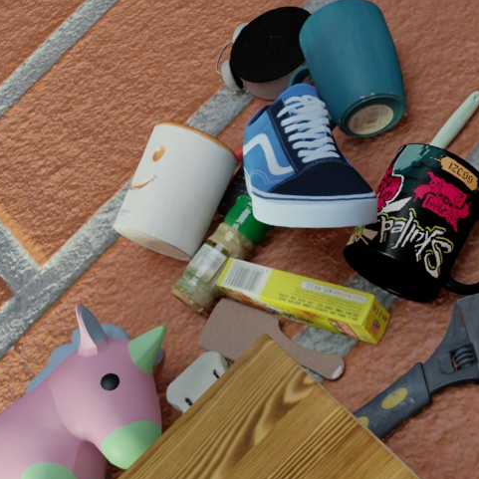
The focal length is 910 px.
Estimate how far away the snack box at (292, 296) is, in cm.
76.3
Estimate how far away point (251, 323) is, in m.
0.763
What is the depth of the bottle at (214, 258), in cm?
81.7
